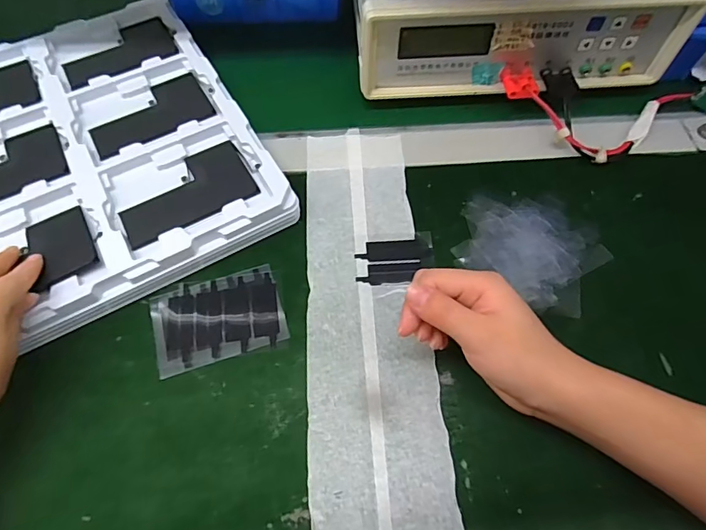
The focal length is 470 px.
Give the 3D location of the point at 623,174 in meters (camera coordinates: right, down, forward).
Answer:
(0.238, -0.080, 0.415)

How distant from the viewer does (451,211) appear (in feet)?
1.321

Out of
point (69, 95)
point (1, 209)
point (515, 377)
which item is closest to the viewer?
point (515, 377)

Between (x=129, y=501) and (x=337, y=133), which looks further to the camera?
(x=337, y=133)

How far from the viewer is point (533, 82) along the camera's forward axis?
0.425 meters

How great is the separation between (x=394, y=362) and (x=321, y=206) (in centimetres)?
14.9

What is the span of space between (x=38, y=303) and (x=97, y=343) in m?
0.049

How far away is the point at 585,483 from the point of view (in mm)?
301

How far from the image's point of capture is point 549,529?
28.9cm

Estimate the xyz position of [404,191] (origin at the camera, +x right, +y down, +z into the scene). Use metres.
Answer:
(0.045, -0.065, 0.411)

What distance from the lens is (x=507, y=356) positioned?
26.9 cm

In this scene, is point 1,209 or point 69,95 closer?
point 1,209

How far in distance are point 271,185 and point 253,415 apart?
176 millimetres

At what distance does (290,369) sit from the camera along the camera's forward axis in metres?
0.335

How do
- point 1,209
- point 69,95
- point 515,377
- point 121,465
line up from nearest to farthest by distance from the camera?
point 515,377
point 121,465
point 1,209
point 69,95

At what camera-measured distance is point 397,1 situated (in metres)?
0.374

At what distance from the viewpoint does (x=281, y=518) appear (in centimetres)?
28.9

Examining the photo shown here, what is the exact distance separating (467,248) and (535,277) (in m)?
0.056

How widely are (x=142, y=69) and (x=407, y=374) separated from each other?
0.377 metres

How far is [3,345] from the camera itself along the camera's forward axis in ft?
0.910

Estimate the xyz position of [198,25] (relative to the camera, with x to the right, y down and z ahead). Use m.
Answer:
(-0.176, -0.272, 0.517)

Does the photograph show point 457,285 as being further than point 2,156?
No

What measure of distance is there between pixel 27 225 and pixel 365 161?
284 mm
